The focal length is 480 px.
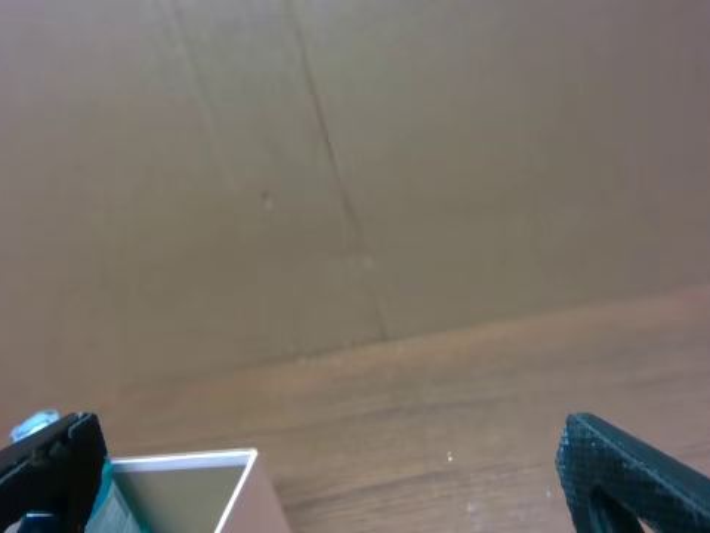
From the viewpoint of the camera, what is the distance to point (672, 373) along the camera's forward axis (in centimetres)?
45.4

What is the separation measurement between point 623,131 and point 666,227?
12.5cm

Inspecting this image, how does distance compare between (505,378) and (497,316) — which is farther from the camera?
(497,316)

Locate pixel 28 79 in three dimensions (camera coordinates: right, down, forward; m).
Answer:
(-0.418, -0.240, 0.582)

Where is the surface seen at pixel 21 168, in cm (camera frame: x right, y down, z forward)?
(-46.0, -13.6, 62.8)

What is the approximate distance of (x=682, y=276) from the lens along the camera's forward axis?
1.924 feet

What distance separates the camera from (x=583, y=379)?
18.87 inches

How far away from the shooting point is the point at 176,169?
60.7cm

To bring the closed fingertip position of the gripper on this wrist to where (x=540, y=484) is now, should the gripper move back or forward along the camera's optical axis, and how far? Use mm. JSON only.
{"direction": "forward", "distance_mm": 284}

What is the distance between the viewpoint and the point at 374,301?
64.4 cm

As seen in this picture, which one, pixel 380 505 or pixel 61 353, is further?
pixel 61 353

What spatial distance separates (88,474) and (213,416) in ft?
1.815

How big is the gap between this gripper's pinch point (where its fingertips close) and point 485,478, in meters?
0.353

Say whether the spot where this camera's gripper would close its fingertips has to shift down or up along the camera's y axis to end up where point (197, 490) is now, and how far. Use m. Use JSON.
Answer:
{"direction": "down", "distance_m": 0.142}

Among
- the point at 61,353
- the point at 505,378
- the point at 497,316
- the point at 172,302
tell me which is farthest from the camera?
the point at 61,353

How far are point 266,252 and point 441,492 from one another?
1.200ft

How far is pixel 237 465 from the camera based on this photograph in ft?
1.151

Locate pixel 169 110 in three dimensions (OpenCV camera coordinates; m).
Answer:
(-0.231, -0.194, 0.580)

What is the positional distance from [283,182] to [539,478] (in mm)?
418

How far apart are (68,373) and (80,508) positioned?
0.795 metres

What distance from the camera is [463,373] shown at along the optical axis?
54.3cm

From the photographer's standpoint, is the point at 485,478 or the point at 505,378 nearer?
the point at 485,478

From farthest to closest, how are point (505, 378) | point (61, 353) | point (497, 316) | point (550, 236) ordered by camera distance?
point (61, 353)
point (497, 316)
point (550, 236)
point (505, 378)

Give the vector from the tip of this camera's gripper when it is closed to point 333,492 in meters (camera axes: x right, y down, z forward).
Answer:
(-0.013, 0.168, 0.335)

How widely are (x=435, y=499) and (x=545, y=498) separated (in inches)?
3.24

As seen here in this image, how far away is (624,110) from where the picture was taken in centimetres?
53.1

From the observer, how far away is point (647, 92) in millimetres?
522
